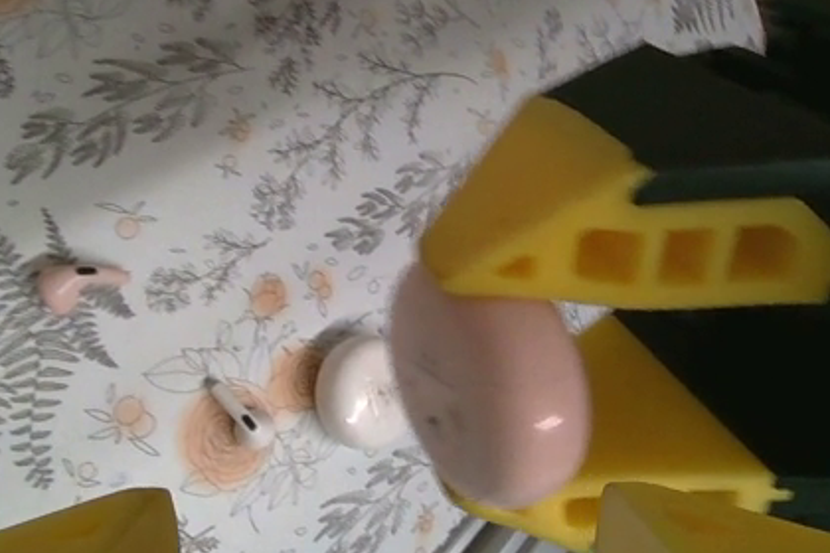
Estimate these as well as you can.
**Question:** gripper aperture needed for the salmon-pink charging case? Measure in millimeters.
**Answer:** 37 mm

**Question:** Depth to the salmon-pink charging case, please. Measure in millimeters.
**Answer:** 124 mm

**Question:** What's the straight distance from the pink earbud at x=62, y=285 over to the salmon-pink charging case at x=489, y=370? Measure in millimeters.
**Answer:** 182 mm

